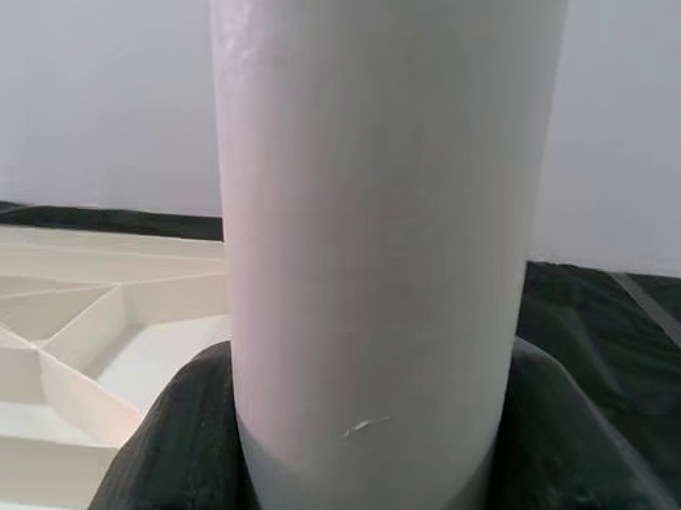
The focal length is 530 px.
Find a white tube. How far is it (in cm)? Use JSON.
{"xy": [385, 122], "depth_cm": 5.2}
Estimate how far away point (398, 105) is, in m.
0.052
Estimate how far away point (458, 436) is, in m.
0.061
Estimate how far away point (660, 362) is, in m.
0.423
